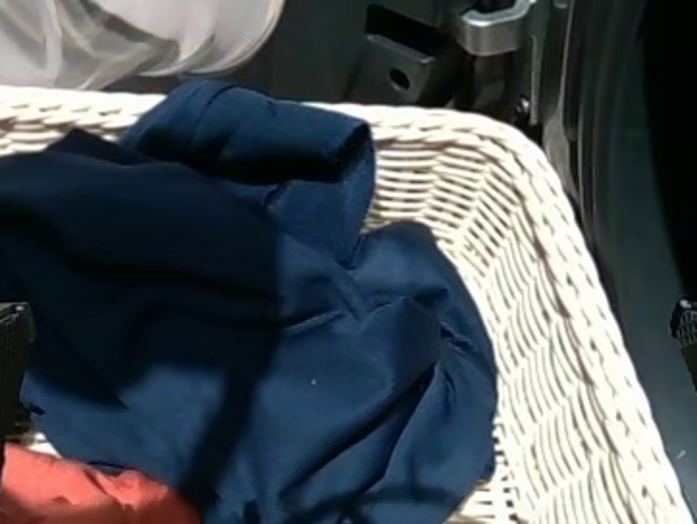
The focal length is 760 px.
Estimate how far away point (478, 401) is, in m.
0.267
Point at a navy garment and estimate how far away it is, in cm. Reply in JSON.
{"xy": [287, 365], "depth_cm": 24.5}
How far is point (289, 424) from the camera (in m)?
0.239
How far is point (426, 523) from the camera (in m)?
0.249
